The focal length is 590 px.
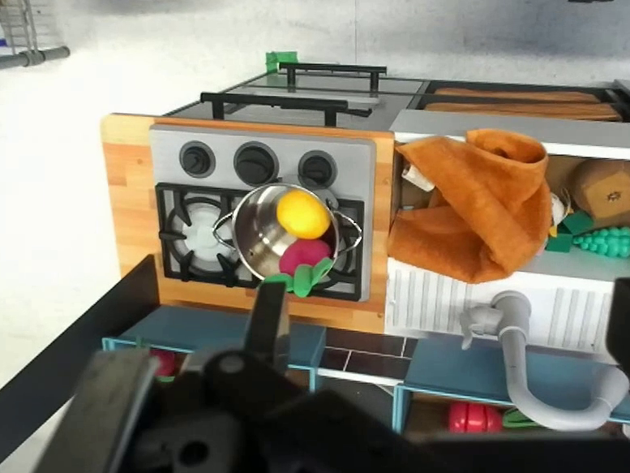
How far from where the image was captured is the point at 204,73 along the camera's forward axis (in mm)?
1392

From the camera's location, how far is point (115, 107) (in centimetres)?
149.9

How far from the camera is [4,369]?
1.985m

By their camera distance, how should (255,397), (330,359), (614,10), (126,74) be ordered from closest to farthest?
(255,397) < (330,359) < (614,10) < (126,74)

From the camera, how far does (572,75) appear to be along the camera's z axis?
1155 millimetres

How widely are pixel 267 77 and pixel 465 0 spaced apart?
16.64 inches

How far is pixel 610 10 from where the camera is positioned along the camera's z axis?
1.099 m

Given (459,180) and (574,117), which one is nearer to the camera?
(459,180)

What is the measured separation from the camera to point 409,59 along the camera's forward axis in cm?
123.8

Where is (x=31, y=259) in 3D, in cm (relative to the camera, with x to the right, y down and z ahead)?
(-81.5, 6.6, 177.6)

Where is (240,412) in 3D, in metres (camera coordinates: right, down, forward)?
(-0.013, 0.031, 0.107)

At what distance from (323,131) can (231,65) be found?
27.90 inches

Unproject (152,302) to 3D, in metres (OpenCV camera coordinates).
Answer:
(-0.233, 0.095, 0.873)

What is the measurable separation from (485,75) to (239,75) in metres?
0.546

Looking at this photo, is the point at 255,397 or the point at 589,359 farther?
the point at 589,359

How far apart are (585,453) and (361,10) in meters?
1.249

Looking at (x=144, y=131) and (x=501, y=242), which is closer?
(x=501, y=242)

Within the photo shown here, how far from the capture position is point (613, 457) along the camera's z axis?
9.1 cm

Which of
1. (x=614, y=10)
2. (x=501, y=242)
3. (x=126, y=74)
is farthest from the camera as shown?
(x=126, y=74)

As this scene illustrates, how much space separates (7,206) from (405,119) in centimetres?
135.7

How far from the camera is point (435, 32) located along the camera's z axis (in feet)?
3.954

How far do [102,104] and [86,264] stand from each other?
46.9cm

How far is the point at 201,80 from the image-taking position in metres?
1.402
